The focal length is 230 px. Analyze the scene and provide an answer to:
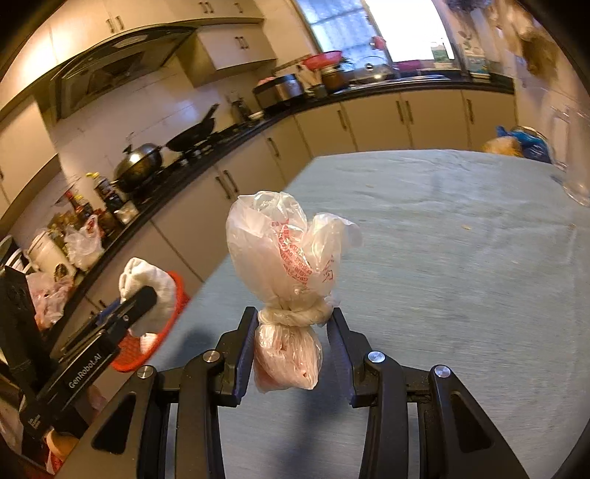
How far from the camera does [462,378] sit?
110 mm

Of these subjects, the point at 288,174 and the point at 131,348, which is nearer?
the point at 131,348

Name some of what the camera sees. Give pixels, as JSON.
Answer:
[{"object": "clear glass vessel", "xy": [575, 177]}]

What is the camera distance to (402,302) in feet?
0.592

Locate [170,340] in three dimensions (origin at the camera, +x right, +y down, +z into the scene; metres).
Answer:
(-0.158, 0.114, 0.251)

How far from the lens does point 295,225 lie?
0.099 metres

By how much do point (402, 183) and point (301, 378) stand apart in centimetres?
32.0

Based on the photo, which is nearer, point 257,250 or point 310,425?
point 257,250

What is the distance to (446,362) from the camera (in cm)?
12.5

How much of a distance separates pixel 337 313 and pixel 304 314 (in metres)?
0.018

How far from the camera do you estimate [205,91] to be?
130.6cm

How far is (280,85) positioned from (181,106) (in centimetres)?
69.9

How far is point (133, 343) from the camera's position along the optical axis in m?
0.348

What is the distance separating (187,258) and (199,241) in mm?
91

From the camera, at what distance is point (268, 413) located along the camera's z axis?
0.495 ft

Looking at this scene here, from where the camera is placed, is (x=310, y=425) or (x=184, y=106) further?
(x=184, y=106)

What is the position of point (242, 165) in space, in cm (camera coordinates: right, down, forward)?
(-24.1, -45.1, 107.1)

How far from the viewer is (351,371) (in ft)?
0.230
